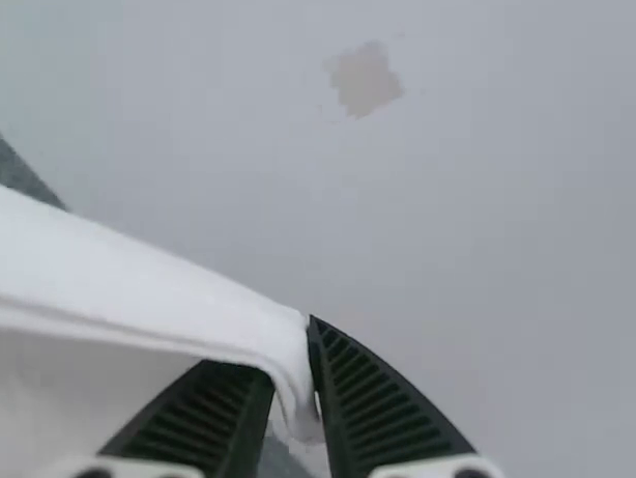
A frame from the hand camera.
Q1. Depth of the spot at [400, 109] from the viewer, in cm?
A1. 42.0 cm.

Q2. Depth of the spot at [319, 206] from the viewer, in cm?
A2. 46.8 cm.

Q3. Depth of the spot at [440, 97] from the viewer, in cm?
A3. 40.7 cm.

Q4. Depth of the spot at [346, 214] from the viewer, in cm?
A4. 45.7 cm.

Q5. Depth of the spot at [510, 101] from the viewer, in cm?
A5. 39.2 cm.

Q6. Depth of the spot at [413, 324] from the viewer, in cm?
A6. 47.4 cm.

